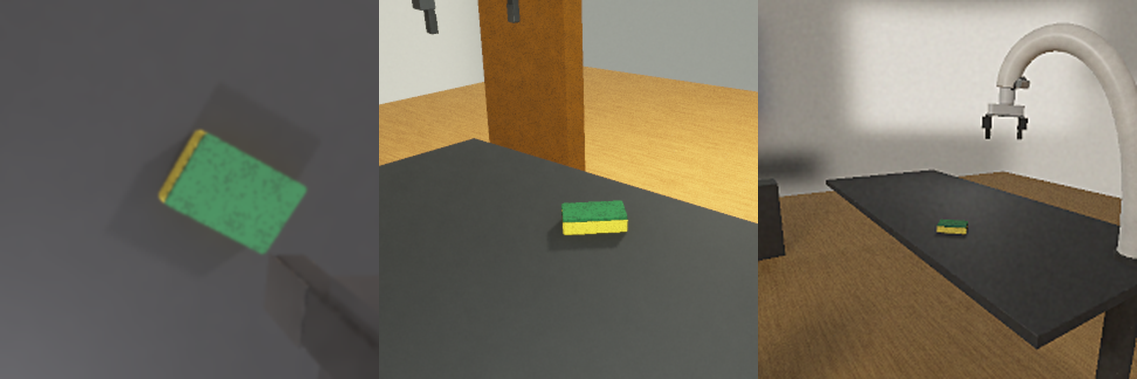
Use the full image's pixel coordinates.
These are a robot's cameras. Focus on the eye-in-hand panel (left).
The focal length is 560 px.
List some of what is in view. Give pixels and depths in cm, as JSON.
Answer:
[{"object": "sponge", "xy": [231, 192], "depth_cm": 47.7}]

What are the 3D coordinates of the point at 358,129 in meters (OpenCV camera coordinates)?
(0.132, -0.047, 0.524)

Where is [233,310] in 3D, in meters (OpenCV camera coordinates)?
(0.038, 0.110, 0.533)

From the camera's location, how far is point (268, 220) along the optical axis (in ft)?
1.613

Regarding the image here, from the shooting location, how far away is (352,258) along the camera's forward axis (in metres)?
0.552

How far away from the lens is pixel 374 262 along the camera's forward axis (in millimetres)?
558

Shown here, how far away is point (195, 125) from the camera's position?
1.590ft

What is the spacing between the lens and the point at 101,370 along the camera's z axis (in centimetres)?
51.1

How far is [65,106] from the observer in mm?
451

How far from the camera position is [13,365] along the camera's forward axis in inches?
19.15

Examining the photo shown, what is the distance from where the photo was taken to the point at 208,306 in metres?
0.525
